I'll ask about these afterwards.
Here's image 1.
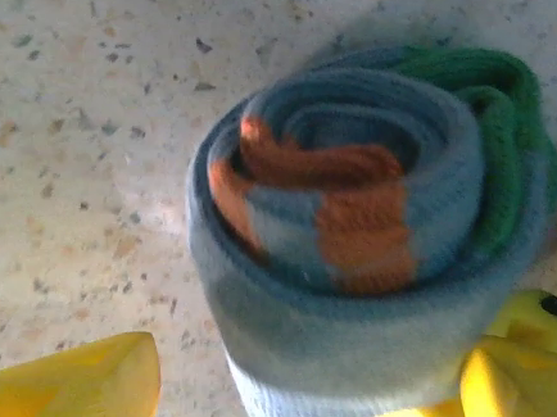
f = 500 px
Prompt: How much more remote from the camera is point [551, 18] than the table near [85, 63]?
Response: ~0.026 m

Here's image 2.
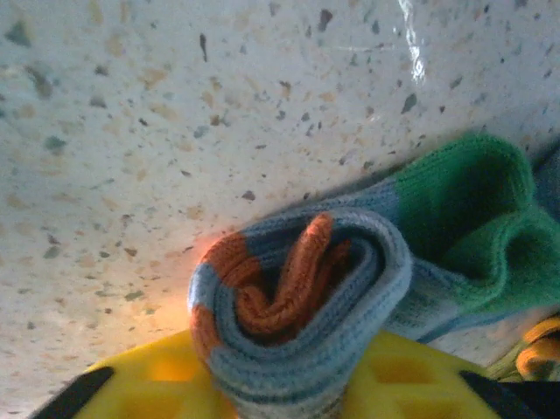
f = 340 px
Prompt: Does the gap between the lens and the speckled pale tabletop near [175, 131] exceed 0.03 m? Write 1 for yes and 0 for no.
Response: 1

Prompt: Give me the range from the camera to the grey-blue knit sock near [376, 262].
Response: ~0.073 m

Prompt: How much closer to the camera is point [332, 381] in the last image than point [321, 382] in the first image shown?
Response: 0.027 m

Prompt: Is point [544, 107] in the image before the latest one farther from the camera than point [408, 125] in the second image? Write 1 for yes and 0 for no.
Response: 1

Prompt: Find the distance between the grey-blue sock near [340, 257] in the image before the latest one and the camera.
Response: ~0.074 m

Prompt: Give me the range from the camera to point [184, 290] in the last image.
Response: ~0.081 m

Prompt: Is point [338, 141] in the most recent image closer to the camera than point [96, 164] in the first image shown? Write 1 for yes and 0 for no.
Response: 1

